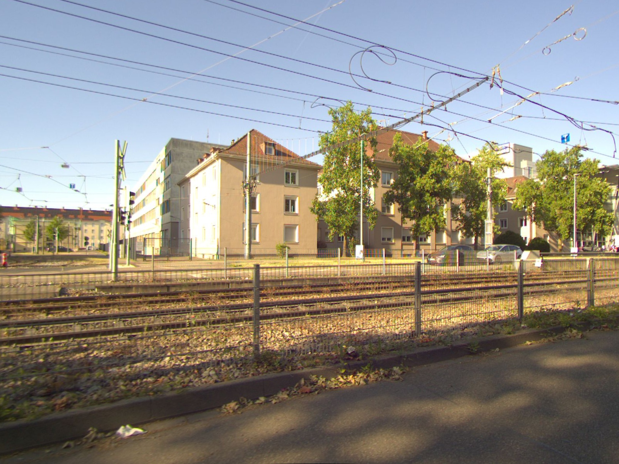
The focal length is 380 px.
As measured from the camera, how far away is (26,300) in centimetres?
825

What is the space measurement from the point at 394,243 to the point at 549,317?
4505 centimetres

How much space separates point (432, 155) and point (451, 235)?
16.2 m

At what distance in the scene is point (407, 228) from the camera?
172 feet

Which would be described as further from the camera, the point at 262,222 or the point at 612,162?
the point at 612,162

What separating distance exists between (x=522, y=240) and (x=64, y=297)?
197ft

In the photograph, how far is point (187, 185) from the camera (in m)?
50.2

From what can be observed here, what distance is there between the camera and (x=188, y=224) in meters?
48.5

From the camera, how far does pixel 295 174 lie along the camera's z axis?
41970 mm

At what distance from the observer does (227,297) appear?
9634 millimetres

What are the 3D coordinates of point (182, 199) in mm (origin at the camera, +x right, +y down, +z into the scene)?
(-17379, -4266, 52327)

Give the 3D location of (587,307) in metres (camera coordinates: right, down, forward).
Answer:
(5.35, 1.39, 7.23)

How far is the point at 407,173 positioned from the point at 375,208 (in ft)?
20.0

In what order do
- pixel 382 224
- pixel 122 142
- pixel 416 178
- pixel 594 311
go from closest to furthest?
1. pixel 594 311
2. pixel 122 142
3. pixel 416 178
4. pixel 382 224

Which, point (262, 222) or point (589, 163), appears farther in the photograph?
point (589, 163)

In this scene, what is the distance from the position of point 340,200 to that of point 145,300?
32895mm

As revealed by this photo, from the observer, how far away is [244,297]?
30.9 ft

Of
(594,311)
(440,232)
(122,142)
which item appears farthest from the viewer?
(440,232)

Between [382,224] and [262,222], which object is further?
[382,224]

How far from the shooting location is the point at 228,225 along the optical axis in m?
38.0

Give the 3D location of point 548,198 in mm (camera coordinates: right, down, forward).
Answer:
(38292, -5070, 60250)

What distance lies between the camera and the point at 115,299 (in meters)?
8.95

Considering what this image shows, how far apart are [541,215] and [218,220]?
50706 millimetres
